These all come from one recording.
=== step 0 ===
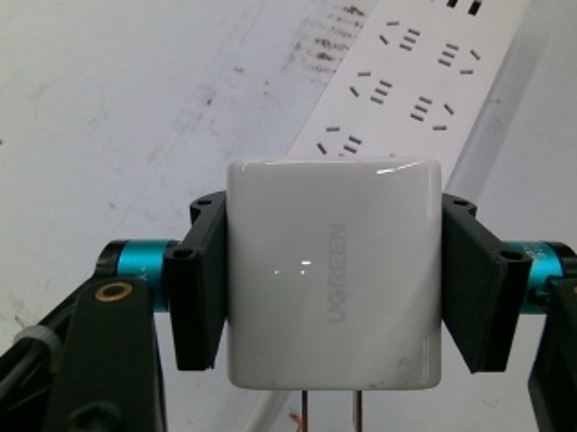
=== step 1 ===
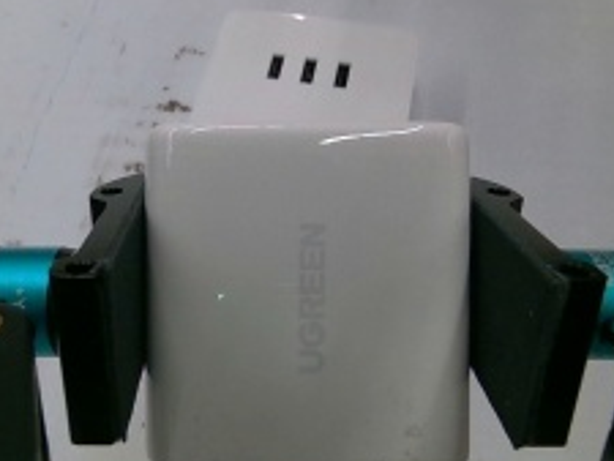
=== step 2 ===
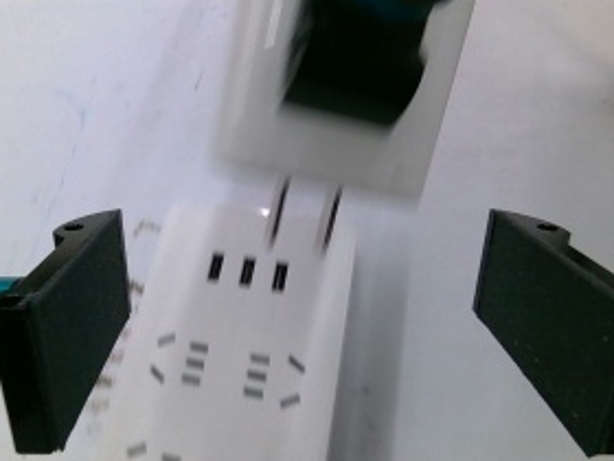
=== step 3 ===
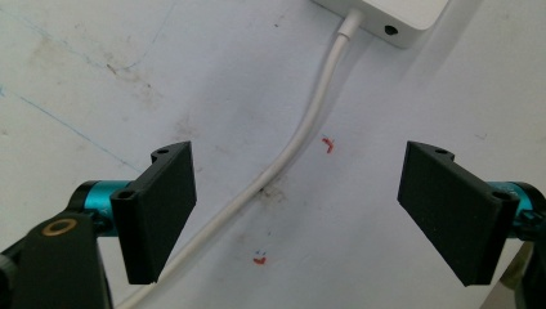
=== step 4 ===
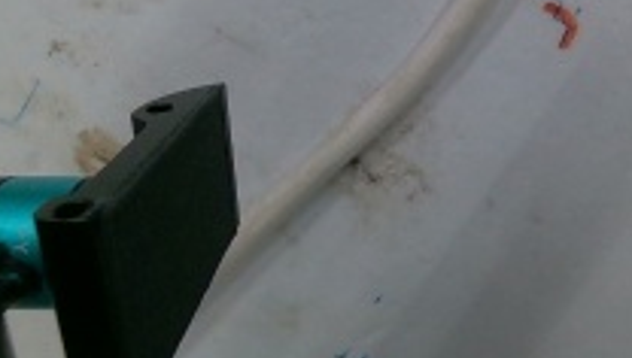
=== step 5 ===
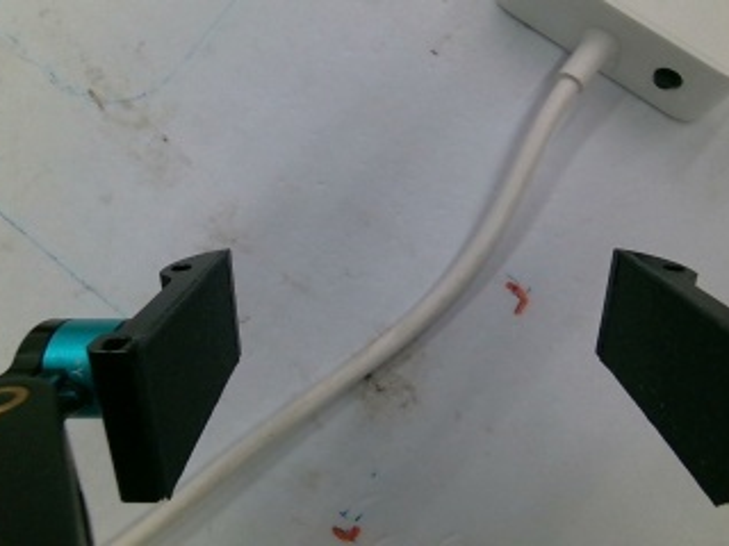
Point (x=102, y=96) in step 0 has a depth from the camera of 11.0 inches.
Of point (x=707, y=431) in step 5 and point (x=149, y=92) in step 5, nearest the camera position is point (x=707, y=431) in step 5.
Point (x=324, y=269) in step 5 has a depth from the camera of 6.9 inches.
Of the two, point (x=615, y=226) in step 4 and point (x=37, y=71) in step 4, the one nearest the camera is point (x=615, y=226) in step 4.
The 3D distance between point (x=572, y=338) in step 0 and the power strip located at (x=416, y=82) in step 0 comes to 7.8 inches.
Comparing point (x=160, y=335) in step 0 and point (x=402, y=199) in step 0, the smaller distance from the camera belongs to point (x=402, y=199) in step 0.
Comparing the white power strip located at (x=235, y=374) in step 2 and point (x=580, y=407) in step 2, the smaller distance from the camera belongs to point (x=580, y=407) in step 2.
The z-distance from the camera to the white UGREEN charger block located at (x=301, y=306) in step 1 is 3.6 inches.
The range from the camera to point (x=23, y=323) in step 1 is 2.7 inches.
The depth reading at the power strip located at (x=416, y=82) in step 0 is 9.1 inches.
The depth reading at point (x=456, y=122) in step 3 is 7.5 inches.
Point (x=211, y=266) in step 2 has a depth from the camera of 7.9 inches.
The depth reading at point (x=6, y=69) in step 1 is 11.3 inches.
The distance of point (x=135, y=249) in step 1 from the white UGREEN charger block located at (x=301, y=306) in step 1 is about 1.1 inches.
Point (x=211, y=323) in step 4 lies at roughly 6.6 inches from the camera.
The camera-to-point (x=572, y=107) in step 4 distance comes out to 5.6 inches.
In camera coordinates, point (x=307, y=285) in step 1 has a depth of 3.6 inches.
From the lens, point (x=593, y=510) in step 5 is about 6.2 inches away.
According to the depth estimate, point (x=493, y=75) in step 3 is 7.4 inches from the camera.
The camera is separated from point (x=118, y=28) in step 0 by 11.7 inches.
